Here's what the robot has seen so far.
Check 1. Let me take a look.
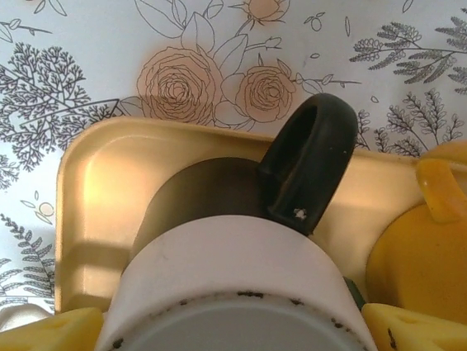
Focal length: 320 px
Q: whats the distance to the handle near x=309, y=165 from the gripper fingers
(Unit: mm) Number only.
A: 51
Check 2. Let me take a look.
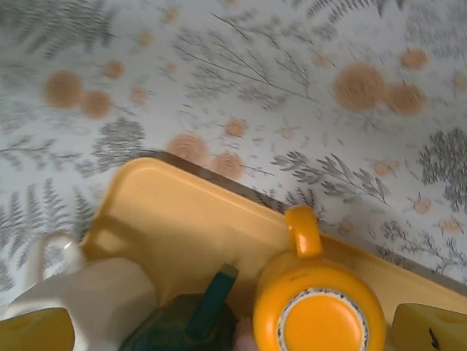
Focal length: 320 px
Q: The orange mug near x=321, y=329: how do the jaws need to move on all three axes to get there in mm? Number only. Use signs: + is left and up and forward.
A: [-52, -74, 64]
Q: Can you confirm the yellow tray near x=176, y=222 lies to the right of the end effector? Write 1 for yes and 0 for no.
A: 0
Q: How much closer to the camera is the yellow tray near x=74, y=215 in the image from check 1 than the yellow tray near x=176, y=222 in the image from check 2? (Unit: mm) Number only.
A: 139
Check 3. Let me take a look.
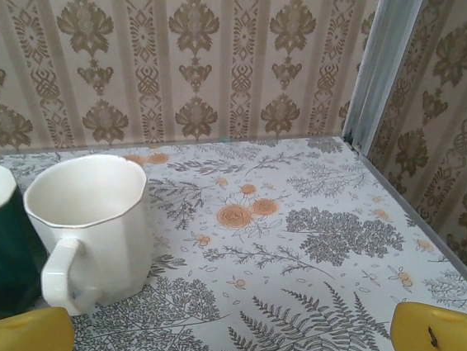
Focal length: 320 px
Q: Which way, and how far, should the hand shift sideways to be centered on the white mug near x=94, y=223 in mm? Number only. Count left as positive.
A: 86
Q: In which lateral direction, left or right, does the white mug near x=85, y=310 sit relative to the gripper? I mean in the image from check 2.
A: left
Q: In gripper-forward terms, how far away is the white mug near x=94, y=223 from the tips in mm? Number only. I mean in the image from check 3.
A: 110
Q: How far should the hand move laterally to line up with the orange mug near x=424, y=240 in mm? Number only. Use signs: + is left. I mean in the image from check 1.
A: -86
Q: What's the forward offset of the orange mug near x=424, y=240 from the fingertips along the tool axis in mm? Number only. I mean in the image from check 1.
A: 50
